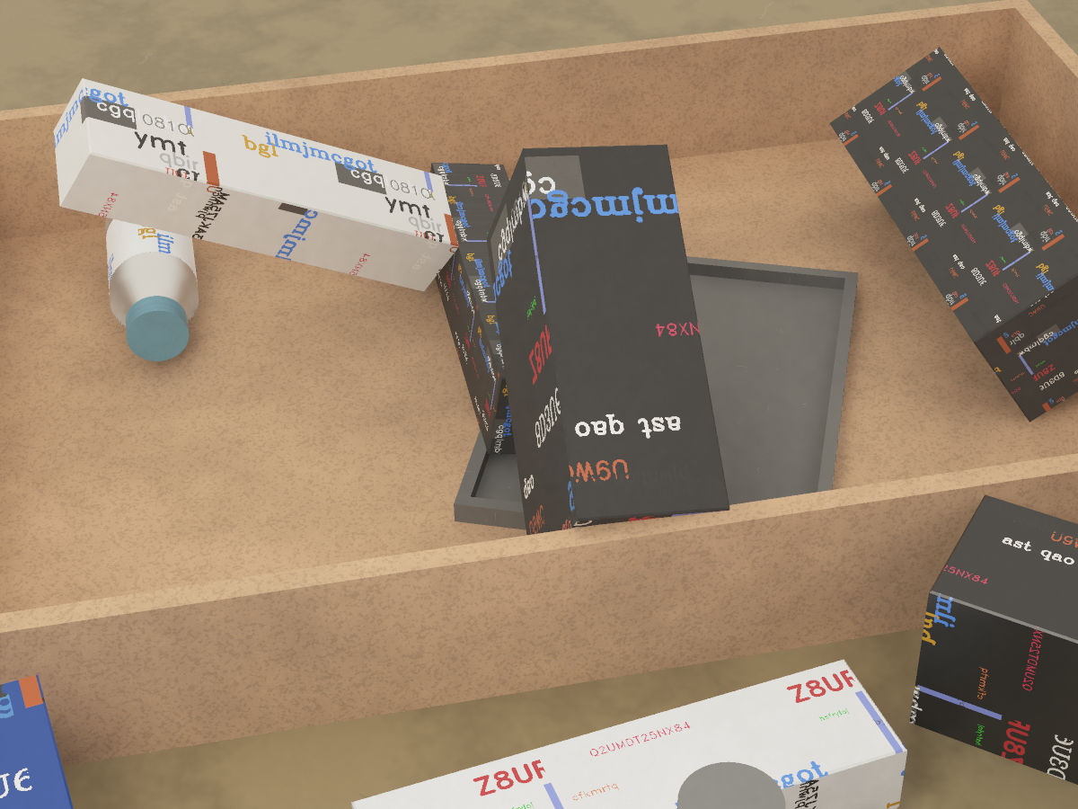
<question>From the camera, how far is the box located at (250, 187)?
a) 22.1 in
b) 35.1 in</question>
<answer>b)</answer>
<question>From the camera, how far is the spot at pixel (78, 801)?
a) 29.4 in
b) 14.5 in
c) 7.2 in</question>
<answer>a)</answer>
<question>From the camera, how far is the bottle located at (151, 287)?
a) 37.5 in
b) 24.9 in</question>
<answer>a)</answer>
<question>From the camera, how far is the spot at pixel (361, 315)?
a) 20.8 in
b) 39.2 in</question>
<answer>b)</answer>
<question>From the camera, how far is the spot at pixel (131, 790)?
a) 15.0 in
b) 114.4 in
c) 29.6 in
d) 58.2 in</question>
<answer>c)</answer>
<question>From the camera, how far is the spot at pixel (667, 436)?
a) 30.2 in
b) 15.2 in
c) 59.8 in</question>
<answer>a)</answer>
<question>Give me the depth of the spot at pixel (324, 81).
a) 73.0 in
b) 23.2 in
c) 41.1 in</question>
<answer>c)</answer>
